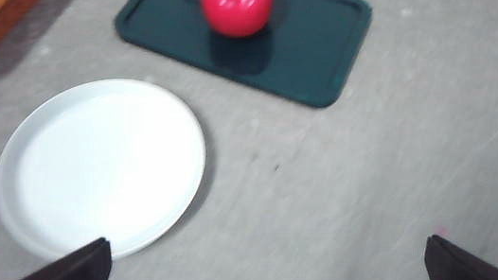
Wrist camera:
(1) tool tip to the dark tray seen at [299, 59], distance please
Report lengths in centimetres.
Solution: Around 36.8 centimetres.
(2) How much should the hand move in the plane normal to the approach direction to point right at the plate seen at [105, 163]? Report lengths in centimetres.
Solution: Left by 15.5 centimetres and down by 8.8 centimetres.
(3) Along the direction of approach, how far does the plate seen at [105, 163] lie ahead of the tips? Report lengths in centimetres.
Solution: Around 27.0 centimetres.
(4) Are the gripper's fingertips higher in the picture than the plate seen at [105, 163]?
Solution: No.
